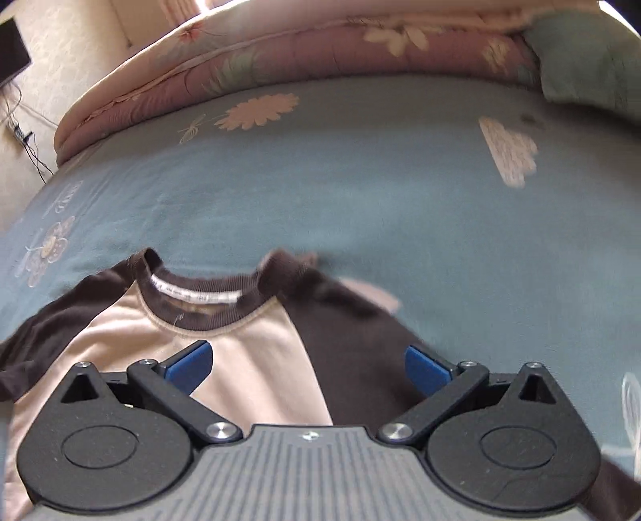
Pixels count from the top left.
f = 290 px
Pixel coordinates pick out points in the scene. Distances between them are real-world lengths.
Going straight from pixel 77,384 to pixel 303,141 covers 35.1 centimetres.
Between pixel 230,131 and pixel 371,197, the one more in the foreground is pixel 371,197.
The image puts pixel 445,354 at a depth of 16.2 centimetres.
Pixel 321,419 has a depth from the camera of 15.3 centimetres.
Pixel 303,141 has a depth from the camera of 34.5 centimetres.
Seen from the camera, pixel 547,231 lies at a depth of 18.7 centimetres.
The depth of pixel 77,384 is 6.1 centimetres.
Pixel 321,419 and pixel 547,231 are 22.6 centimetres apart.
